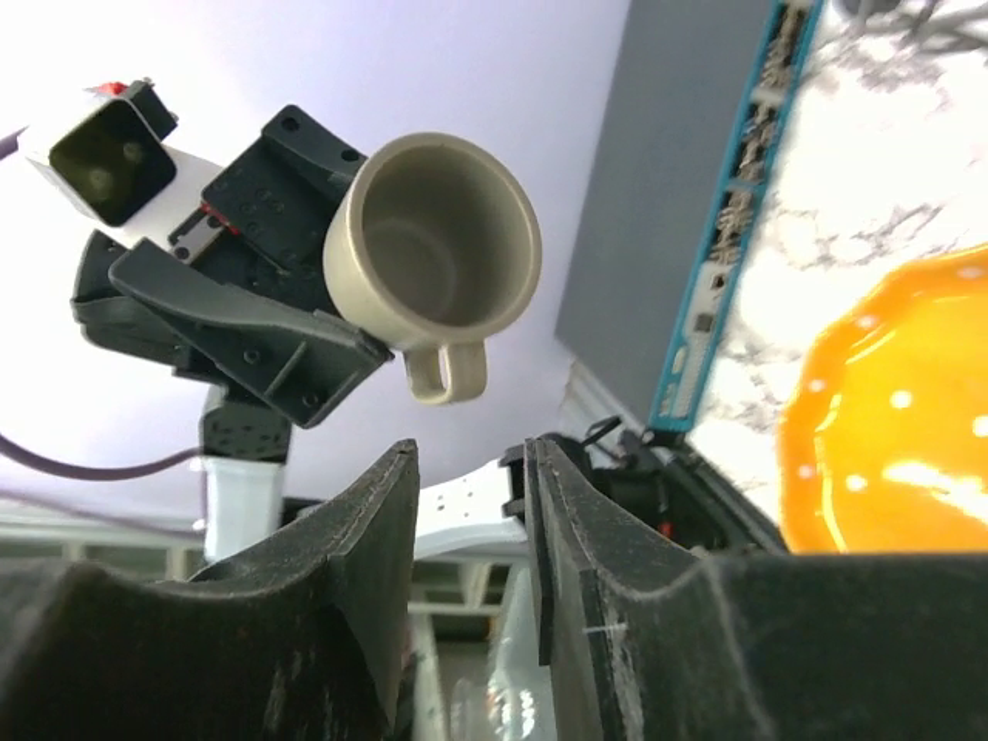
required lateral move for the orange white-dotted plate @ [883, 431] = Right.
